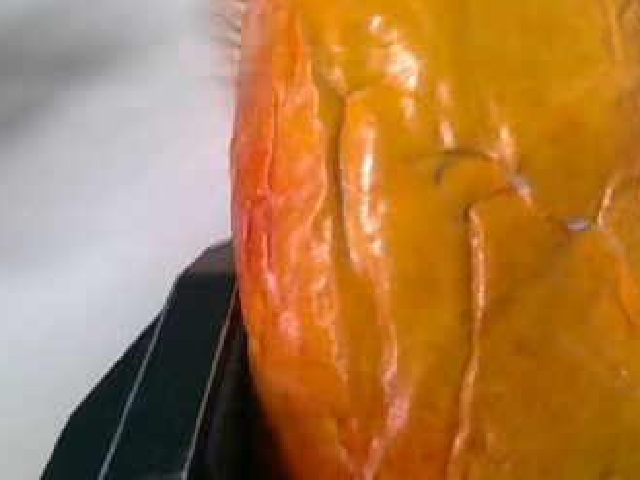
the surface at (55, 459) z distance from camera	6 cm
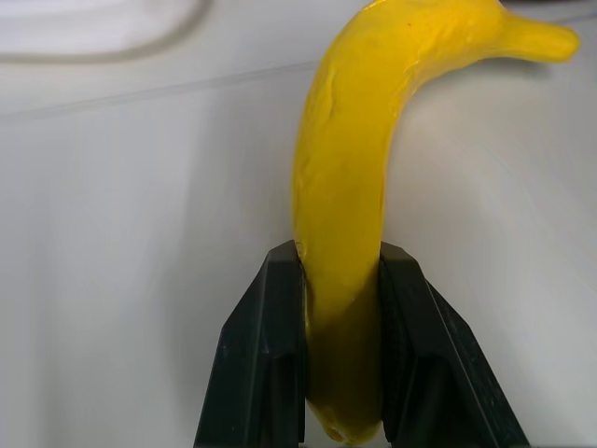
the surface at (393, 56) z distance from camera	9 cm
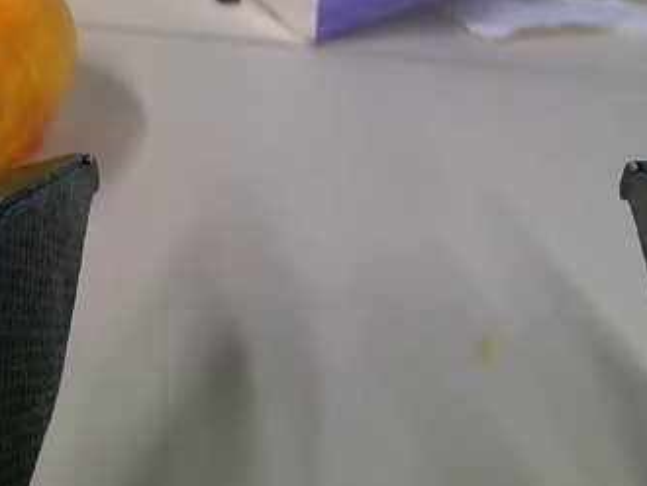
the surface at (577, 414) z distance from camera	16 cm
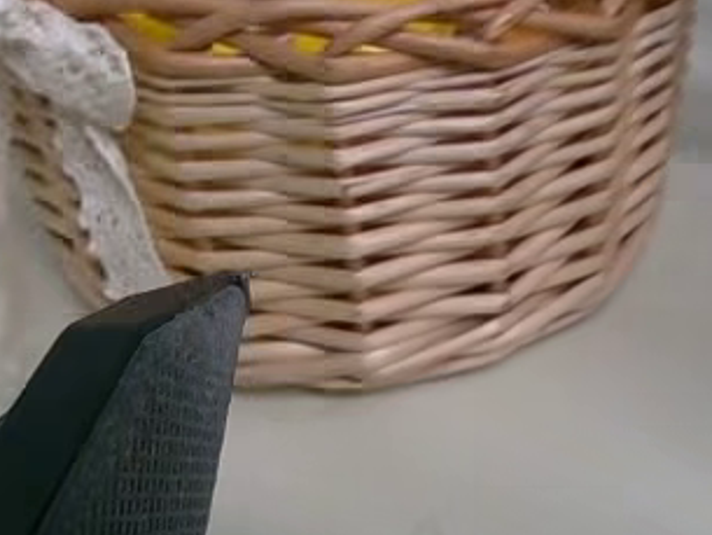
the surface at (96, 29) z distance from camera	18 cm
